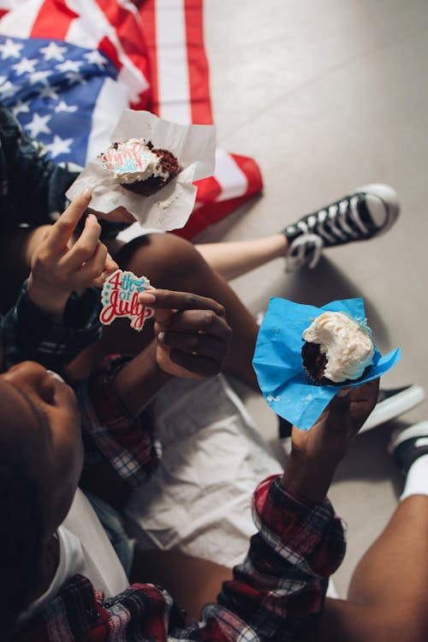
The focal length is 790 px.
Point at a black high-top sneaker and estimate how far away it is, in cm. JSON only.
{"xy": [341, 223], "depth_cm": 116.2}
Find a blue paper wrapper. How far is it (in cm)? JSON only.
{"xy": [288, 360], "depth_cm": 72.6}
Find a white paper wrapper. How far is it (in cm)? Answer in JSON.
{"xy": [169, 195], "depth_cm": 77.4}
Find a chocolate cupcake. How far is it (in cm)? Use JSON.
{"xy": [140, 165], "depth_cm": 76.0}
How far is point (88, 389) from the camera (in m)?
0.857
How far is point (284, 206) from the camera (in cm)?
124.8
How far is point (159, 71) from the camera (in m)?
1.325
